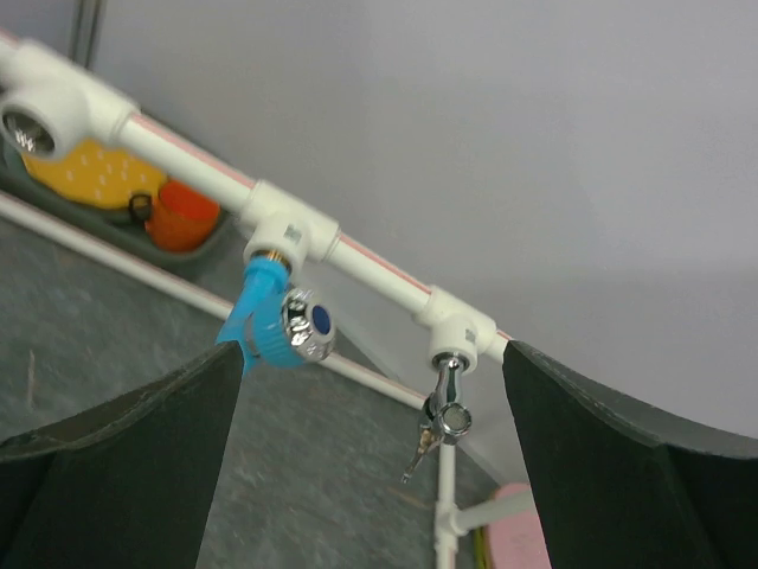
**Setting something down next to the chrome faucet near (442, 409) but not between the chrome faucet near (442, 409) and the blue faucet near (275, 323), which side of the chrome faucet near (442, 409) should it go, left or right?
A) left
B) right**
B

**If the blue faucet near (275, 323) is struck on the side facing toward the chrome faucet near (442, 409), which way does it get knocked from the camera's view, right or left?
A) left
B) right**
A

